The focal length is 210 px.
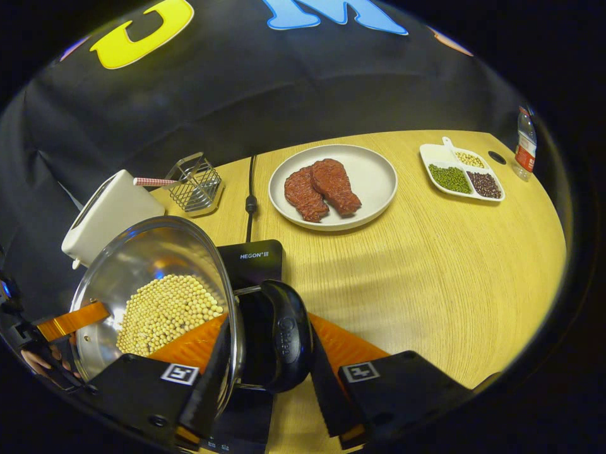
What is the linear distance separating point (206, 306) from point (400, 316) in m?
0.20

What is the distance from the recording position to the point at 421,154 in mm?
316

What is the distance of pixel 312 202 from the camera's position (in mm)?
296

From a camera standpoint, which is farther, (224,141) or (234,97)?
(224,141)

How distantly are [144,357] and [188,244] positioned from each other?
0.434ft

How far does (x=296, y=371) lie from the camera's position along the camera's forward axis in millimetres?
72

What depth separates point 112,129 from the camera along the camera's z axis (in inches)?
11.04

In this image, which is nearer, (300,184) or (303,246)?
(303,246)

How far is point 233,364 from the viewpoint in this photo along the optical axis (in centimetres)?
7.4

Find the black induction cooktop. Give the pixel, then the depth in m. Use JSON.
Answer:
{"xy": [253, 260], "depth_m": 0.202}

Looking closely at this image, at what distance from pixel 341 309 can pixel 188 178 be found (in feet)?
1.08

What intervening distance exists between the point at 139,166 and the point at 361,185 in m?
0.56

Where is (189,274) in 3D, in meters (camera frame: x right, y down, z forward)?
(-0.118, 0.058, 0.182)

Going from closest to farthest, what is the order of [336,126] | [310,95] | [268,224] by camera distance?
[268,224] < [310,95] < [336,126]

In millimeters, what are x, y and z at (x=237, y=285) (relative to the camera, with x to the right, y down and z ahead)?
(-63, 67, 184)

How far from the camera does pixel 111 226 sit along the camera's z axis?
0.24 meters

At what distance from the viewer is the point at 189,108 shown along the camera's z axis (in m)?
0.34

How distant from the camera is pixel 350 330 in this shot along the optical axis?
0.19 metres
